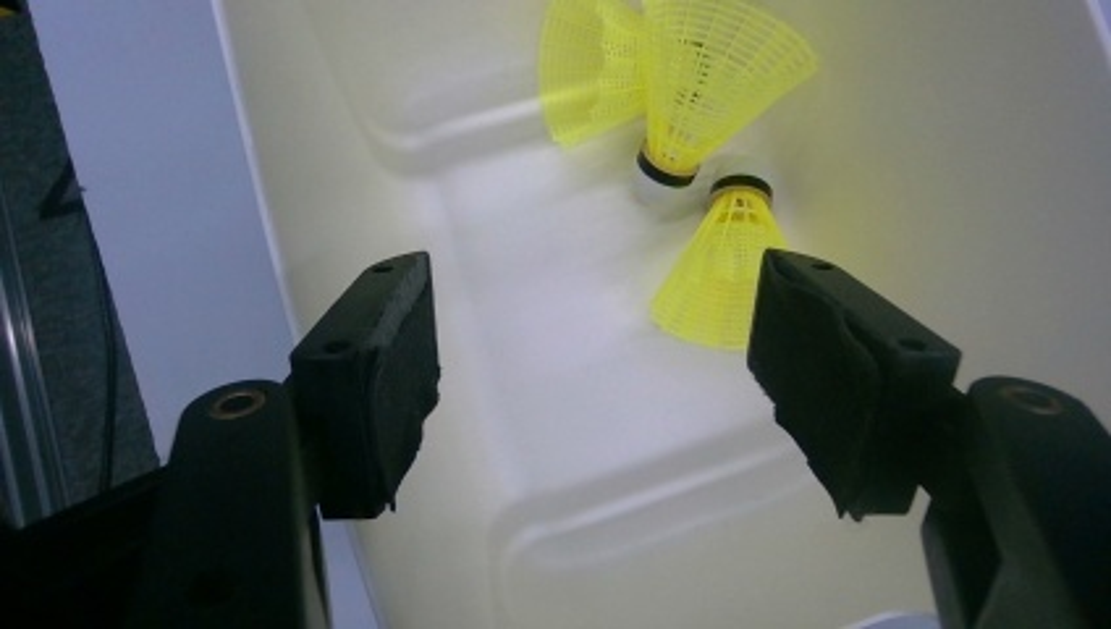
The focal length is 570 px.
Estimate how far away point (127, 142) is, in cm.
25.4
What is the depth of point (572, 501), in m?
0.248
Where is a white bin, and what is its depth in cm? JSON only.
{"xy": [614, 504], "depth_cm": 24.9}
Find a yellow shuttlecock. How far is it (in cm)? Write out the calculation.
Pixel: (703, 302)
Edge pixels: (692, 342), (751, 176)
Apparent size = √((751 − 692)² + (342 − 176)²) = 176 px
Physical size ≈ 7.4 cm
Depth = focal length × physical size ÷ apparent size = 570 × 7.4 ÷ 176 = 24.0 cm
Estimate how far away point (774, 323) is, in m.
0.100
